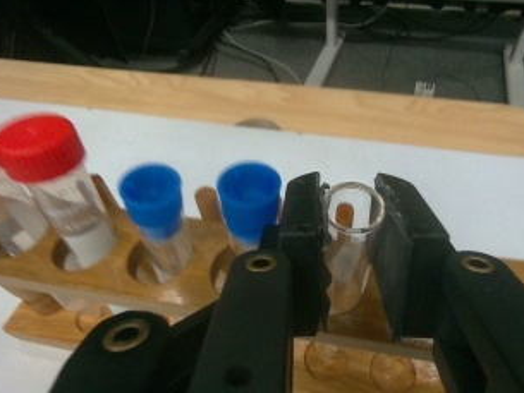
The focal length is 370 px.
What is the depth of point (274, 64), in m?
1.602
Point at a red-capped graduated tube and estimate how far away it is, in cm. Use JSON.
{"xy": [38, 146], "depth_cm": 10.1}
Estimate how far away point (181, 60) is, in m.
1.564
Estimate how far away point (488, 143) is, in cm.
31.4
